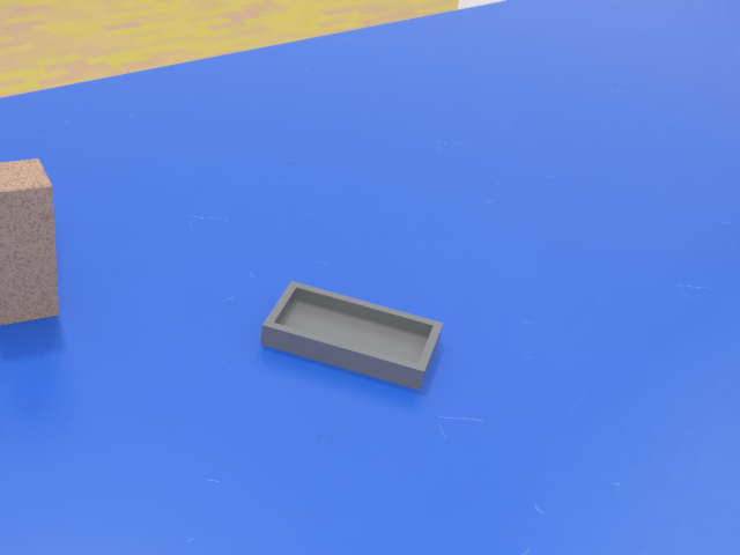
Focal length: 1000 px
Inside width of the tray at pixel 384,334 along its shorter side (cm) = 3.4
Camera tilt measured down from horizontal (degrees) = 34
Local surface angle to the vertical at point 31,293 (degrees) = 0
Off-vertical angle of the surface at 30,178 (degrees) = 90
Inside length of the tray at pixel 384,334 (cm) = 7.6
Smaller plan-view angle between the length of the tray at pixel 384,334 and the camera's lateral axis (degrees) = 16
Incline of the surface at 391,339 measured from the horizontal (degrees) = 0
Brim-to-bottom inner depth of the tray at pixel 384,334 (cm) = 0.8
